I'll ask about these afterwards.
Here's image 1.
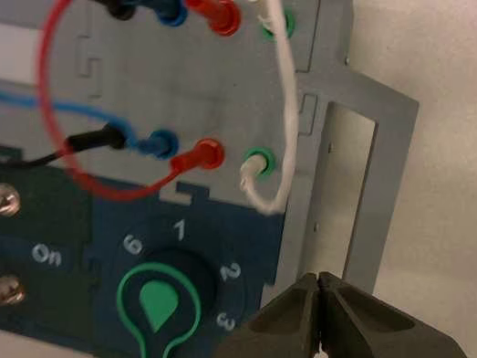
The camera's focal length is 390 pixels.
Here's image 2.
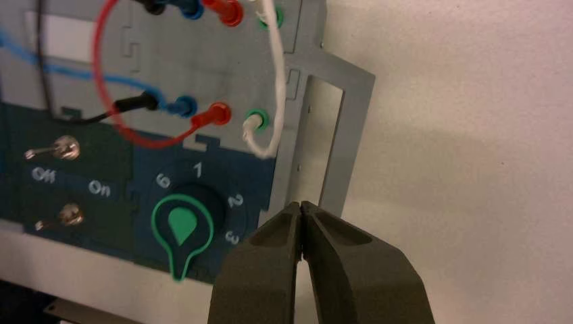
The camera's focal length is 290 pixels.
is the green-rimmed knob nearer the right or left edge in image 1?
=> left
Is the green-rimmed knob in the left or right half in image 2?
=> left
